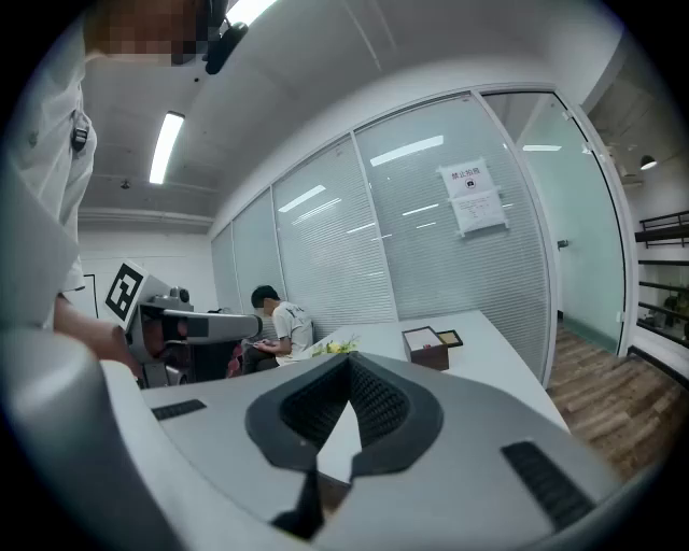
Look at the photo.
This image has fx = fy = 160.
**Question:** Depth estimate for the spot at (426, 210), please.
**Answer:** Roughly 1.01 m.

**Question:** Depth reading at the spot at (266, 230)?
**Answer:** Around 1.77 m.

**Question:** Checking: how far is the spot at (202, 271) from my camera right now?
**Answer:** Depth: 2.57 m.

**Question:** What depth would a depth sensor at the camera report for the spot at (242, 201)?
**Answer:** 2.05 m or so.

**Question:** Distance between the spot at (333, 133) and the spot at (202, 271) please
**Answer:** Looks like 3.26 m.

